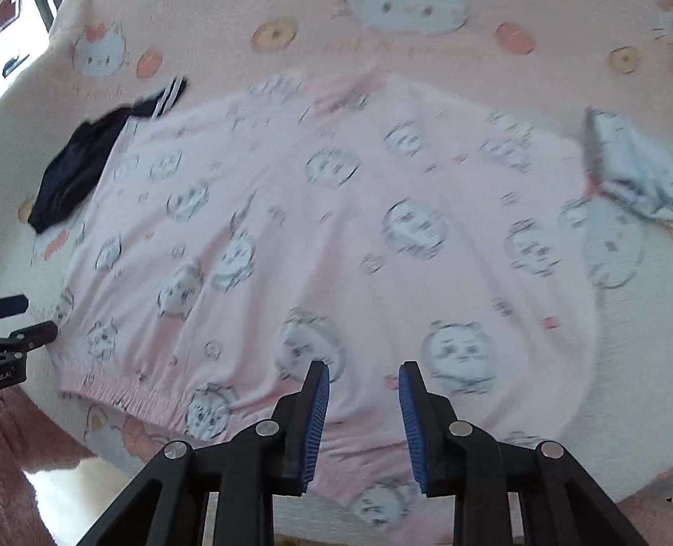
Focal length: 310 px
**Say which is more distant from the camera: point (132, 348) or point (137, 111).**
Point (137, 111).

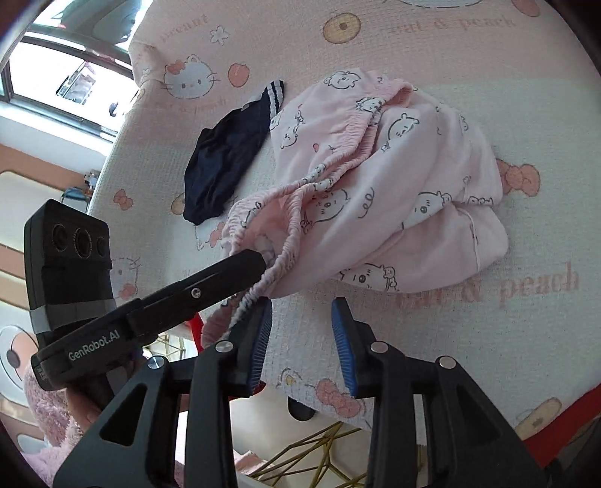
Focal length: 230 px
**Say which is more distant from the camera: point (141, 270) or point (341, 332).**
Point (141, 270).

